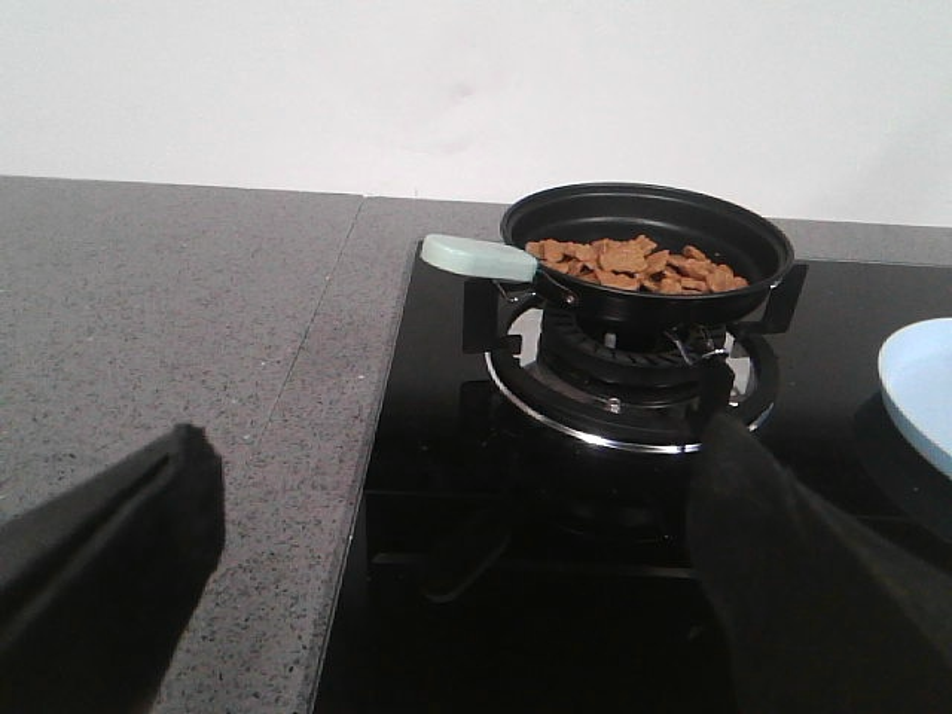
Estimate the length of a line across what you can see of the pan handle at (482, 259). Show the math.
Actual size ≈ 5.6 cm
Edges: (423, 249), (536, 268)
Apparent size = √((536 − 423)² + (268 − 249)²) = 115 px
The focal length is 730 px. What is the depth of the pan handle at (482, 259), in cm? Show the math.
Distance = focal length × actual size ÷ apparent size = 730 × 5.6 ÷ 115 = 35.5 cm
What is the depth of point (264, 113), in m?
0.658
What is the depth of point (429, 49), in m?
0.626
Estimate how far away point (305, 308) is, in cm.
51.2
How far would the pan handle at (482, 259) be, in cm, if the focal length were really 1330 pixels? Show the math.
Distance = focal length × actual size ÷ apparent size = 1330 × 5.6 ÷ 115 = 64.8 cm
